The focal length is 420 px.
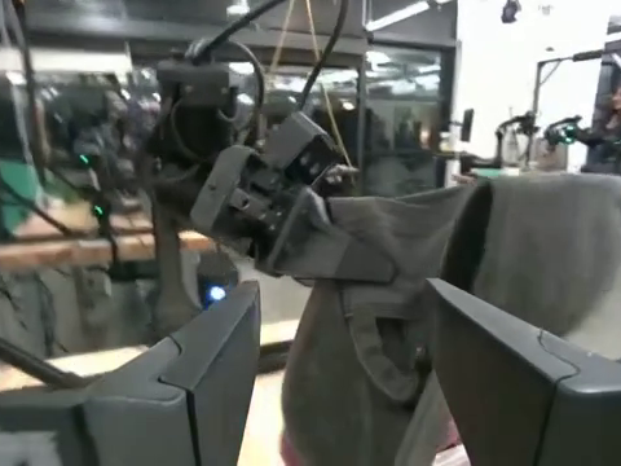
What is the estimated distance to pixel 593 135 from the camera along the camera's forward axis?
3.77 m

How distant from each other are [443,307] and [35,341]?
6.321 ft

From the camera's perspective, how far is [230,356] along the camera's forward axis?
76 mm

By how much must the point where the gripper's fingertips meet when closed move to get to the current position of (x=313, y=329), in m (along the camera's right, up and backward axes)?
(-0.008, -0.046, -0.173)

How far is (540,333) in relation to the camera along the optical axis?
7.6cm

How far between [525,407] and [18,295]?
1.91 meters

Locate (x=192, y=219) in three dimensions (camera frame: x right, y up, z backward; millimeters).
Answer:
(-66, 8, -235)

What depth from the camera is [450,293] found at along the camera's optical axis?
95mm

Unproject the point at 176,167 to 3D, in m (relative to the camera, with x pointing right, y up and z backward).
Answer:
(-0.105, 0.051, -0.330)

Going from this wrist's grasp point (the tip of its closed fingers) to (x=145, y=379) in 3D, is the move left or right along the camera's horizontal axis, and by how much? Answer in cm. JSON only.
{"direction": "left", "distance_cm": 3.4}

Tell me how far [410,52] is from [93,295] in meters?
4.66

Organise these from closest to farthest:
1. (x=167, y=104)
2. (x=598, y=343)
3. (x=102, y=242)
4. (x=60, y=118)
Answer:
(x=167, y=104) → (x=102, y=242) → (x=598, y=343) → (x=60, y=118)

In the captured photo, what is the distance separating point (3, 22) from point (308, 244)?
453.6 cm

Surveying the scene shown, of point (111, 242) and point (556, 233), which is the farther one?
point (111, 242)

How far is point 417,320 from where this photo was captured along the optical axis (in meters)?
0.25

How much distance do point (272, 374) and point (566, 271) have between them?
0.67m

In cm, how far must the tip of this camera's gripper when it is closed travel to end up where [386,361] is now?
15.4

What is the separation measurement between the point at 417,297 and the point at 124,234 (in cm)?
164.2

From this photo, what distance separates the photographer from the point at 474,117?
16.222ft

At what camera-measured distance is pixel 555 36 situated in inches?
175.25

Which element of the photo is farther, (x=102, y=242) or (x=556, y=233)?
(x=102, y=242)

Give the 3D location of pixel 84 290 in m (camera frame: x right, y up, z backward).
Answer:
(-1.139, -0.290, -2.117)

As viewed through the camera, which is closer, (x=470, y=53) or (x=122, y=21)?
(x=122, y=21)

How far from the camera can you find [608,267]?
0.18 meters

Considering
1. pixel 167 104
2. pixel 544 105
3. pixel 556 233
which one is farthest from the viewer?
pixel 544 105

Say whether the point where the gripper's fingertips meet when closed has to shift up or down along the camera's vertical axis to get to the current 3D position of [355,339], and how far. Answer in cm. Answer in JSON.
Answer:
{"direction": "down", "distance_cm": 4.8}

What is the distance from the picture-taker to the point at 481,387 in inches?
3.08
